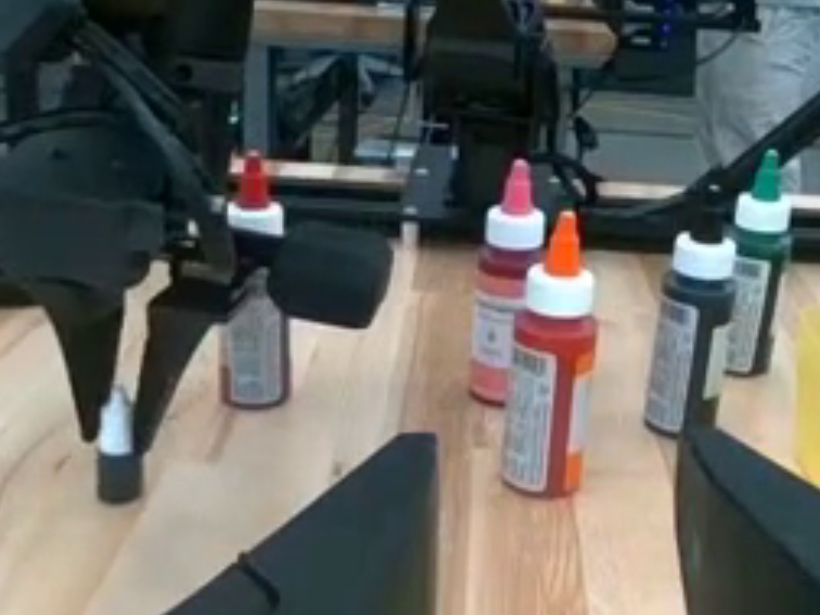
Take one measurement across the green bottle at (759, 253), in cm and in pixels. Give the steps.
True size ~ 11.6 cm
Opposite edges: (756, 373), (762, 158)
Size in pixels = sqrt((762 - 756)**2 + (373 - 158)**2) = 215 px
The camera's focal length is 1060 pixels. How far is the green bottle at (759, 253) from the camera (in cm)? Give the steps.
Depth = focal length * true size / size in pixels = 1060 * 11.6 / 215 = 57.2 cm
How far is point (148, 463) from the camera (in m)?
0.453
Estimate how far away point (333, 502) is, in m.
0.087
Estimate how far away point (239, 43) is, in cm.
37.3
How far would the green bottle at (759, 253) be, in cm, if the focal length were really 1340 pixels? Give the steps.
Depth = focal length * true size / size in pixels = 1340 * 11.6 / 215 = 72.3 cm
